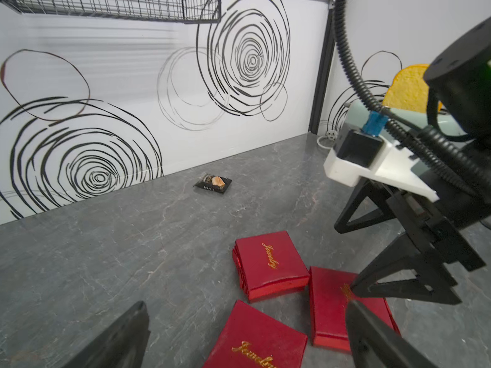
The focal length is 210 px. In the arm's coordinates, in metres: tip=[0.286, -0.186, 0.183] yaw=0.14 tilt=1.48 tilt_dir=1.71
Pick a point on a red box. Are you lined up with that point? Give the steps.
Red box: pixel (259, 345)
Where the gripper would land if lowered vertically: below the picture
Offset right in the picture ≈ 0.018 m
Offset up in the picture ≈ 0.049 m
Picture right, in the arm's axes = (cos(yaw), sin(yaw)) = (cos(0.14), sin(0.14)) = (0.990, 0.140)
Picture up, in the arm's axes = (-sin(yaw), cos(yaw)) = (-0.140, 0.990)
Move = offset right × picture right + offset up × picture up = 0.018 × (0.990, 0.140) + 0.049 × (-0.140, 0.990) = (0.011, 0.051) m
New position = tip + move = (0.286, -0.186) + (0.011, 0.051) = (0.297, -0.135) m
Length of the move = √(0.011² + 0.051²) = 0.052 m
Lined up (within 0.02 m)? 0.052 ≥ 0.02, so no
